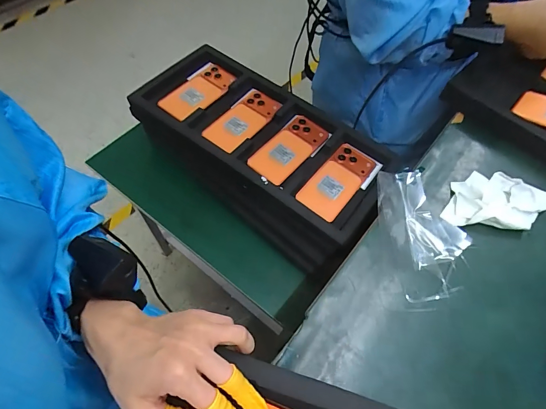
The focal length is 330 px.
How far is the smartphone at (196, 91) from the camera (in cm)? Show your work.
Edges: (170, 114), (225, 70)
Physical size across the line of sight ≈ 14.3 cm
Size in pixels = √((225 − 170)² + (114 − 70)²) = 70 px
Distance = focal length × physical size ÷ size in pixels = 330 × 14.3 ÷ 70 = 67.4 cm
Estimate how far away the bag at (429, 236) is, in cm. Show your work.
Edges: (406, 172), (447, 298)
Physical size across the line of sight ≈ 16.1 cm
Size in pixels = √((447 − 406)² + (298 − 172)²) = 133 px
Distance = focal length × physical size ÷ size in pixels = 330 × 16.1 ÷ 133 = 39.9 cm
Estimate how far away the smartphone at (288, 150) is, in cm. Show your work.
Edges: (260, 175), (316, 124)
Physical size across the line of sight ≈ 14.0 cm
Size in pixels = √((316 − 260)² + (175 − 124)²) = 76 px
Distance = focal length × physical size ÷ size in pixels = 330 × 14.0 ÷ 76 = 60.8 cm
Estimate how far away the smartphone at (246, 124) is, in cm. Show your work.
Edges: (215, 145), (270, 97)
Physical size across the line of sight ≈ 13.9 cm
Size in pixels = √((270 − 215)² + (145 − 97)²) = 73 px
Distance = focal length × physical size ÷ size in pixels = 330 × 13.9 ÷ 73 = 62.8 cm
